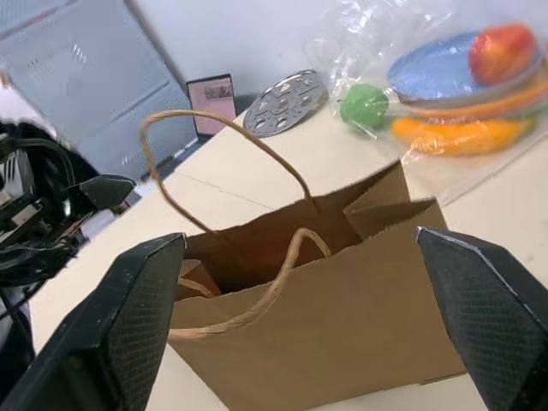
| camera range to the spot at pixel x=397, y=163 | 21.6 cm |
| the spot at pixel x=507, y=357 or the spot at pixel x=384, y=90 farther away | the spot at pixel x=384, y=90 |
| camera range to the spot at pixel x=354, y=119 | 54.6 cm |
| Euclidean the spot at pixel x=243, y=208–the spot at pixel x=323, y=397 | 35.9 cm |
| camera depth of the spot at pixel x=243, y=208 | 57.5 cm |
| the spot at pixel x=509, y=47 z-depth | 39.0 cm |
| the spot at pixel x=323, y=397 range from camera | 25.6 cm |
